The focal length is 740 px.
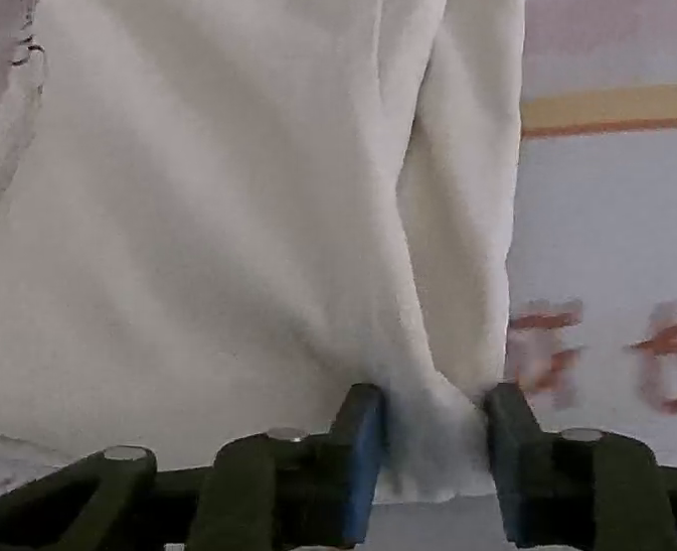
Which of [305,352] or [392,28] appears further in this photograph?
[392,28]

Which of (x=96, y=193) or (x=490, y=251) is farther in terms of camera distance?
(x=96, y=193)

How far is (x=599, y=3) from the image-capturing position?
0.212 metres

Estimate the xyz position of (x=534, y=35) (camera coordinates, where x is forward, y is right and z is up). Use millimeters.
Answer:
(210, 57, 71)

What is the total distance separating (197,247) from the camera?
0.682ft

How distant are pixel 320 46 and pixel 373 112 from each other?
0.115ft

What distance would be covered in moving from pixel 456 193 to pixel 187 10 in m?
0.135

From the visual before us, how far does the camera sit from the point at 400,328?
15.5 cm

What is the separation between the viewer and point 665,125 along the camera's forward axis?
0.185 meters

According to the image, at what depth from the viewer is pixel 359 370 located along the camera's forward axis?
16.5 centimetres

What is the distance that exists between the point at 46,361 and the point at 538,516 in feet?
0.559

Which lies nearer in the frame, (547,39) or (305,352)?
(305,352)

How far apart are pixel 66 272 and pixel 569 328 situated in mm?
153

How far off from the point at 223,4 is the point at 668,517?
223 millimetres

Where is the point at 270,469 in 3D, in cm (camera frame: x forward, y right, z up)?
(9.0, -0.9, -2.4)

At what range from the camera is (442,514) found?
0.164 metres

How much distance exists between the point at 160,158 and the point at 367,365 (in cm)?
10.6

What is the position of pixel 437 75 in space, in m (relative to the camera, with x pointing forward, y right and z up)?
(0.197, 0.026, 0.054)

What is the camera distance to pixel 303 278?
0.184m

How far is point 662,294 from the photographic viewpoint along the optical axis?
0.545 feet

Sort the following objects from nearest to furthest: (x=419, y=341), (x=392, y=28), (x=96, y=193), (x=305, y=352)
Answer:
(x=419, y=341) → (x=305, y=352) → (x=392, y=28) → (x=96, y=193)

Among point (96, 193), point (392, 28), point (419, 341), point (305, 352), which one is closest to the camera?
point (419, 341)

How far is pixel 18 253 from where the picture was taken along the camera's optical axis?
242 mm
